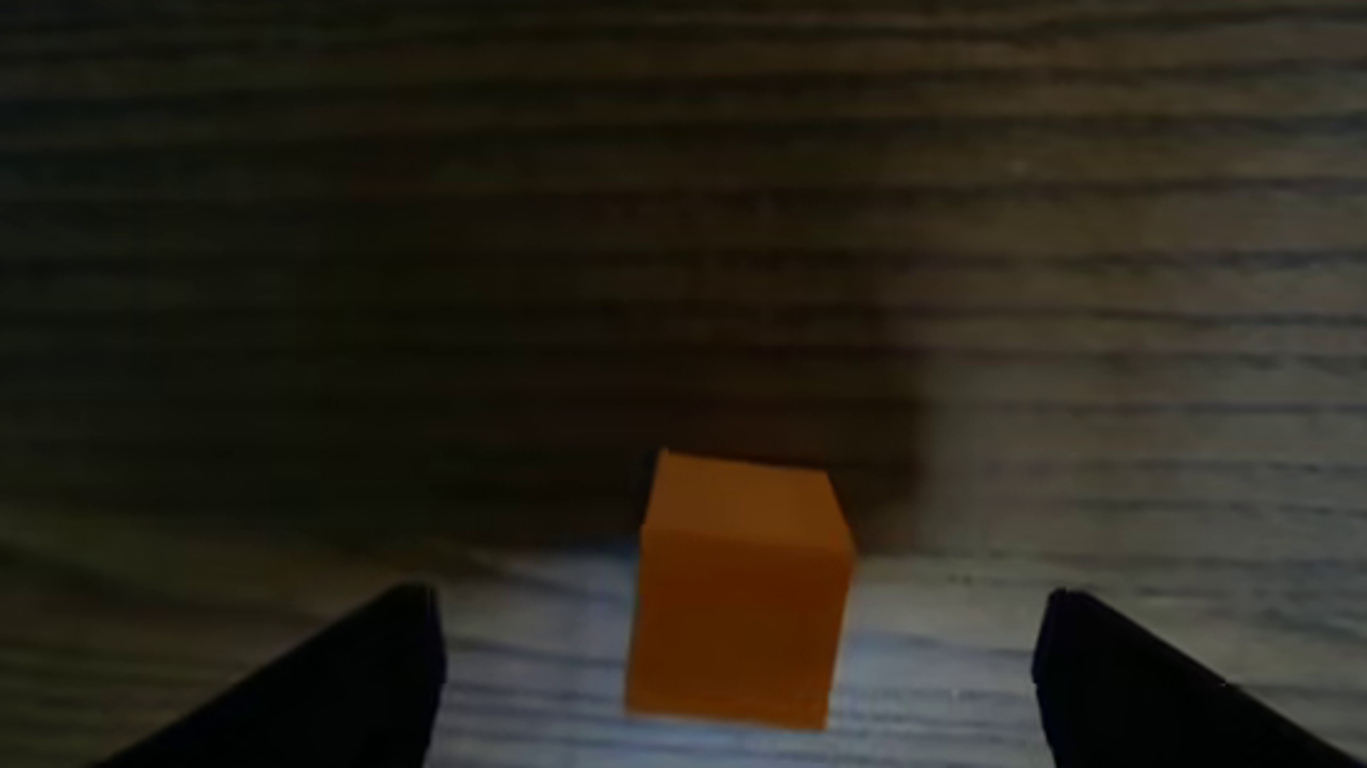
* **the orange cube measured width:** 1 inch
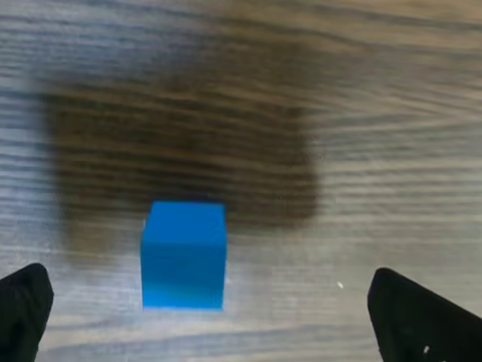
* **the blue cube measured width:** 1 inch
